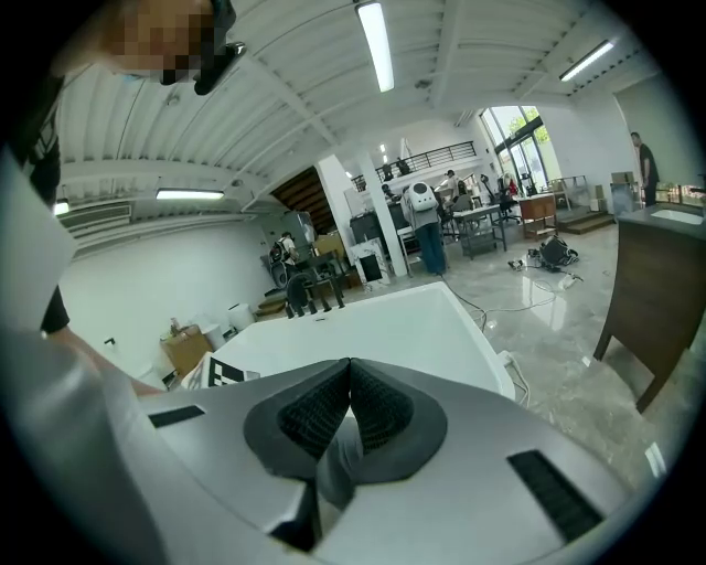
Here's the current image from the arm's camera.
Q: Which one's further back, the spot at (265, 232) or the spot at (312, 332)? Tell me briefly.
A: The spot at (265, 232) is farther.
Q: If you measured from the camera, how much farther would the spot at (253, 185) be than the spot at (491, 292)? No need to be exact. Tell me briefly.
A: The gap is 1.4 meters.
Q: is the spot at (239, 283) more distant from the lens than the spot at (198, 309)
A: yes
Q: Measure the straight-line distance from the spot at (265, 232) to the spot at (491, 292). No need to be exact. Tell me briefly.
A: It comes to 5.6 meters.
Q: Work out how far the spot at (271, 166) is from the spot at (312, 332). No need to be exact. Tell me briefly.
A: ~3.5 meters
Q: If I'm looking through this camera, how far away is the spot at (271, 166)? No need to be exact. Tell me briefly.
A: The spot at (271, 166) sits about 2.8 meters away.
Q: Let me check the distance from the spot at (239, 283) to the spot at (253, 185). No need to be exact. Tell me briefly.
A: About 2.3 meters apart.
